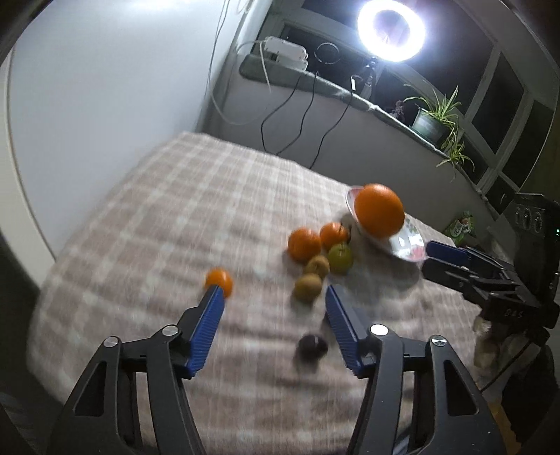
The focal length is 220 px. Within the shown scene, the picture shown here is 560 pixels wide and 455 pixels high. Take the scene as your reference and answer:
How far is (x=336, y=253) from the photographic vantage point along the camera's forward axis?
0.804 feet

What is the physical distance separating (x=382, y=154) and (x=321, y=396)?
2.453 ft

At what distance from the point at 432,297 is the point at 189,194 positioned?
40.8cm

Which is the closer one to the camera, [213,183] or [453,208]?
[213,183]

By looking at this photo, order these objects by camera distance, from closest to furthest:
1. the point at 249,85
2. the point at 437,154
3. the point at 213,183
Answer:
the point at 213,183
the point at 249,85
the point at 437,154

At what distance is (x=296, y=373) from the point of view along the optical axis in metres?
0.151

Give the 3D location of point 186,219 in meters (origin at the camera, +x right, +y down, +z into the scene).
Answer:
(-0.102, -0.015, 0.229)

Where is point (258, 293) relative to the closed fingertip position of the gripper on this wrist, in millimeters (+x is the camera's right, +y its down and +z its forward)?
(-17, 23, 67)

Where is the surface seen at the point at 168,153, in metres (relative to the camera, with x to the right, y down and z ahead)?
(-0.180, -0.133, 0.311)

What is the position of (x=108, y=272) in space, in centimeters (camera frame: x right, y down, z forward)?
(-15.2, 3.6, 15.0)

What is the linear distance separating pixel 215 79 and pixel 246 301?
1.977ft

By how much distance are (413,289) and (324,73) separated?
1.401 meters

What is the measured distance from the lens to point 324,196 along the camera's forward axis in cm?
38.3

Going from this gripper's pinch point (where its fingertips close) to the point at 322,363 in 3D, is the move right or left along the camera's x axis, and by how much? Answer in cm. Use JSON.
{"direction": "right", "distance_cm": 4.1}

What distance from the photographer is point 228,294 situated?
17.9 centimetres

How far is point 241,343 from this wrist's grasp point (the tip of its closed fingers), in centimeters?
6.7

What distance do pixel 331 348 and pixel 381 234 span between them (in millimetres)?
159

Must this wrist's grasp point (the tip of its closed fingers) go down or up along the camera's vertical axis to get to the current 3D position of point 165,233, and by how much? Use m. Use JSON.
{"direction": "up", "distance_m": 0.034}

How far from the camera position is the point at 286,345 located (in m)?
0.167

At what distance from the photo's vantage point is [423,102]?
0.601 meters

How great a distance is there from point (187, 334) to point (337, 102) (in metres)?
0.686

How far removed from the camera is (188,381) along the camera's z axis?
120 millimetres

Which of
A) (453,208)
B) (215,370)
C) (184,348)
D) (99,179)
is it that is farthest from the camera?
(453,208)

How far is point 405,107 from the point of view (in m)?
1.067

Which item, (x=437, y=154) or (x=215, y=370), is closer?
(x=215, y=370)

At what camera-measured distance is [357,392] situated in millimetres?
148

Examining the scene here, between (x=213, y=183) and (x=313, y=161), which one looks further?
(x=313, y=161)
